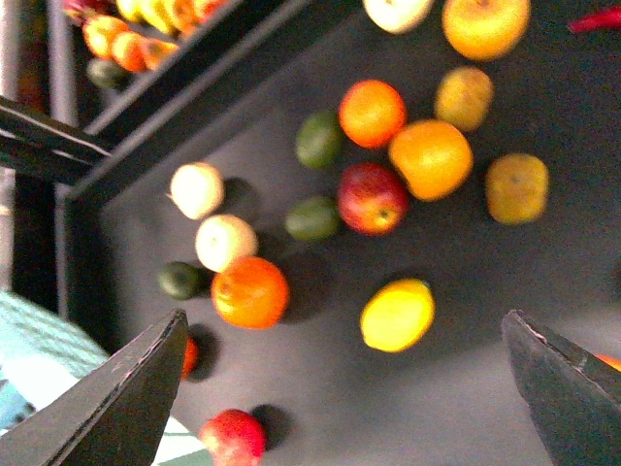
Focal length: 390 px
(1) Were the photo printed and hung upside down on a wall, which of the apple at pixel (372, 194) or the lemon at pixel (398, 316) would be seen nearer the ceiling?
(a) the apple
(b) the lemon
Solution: (b)
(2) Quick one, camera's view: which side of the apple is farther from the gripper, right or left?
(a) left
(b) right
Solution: (b)
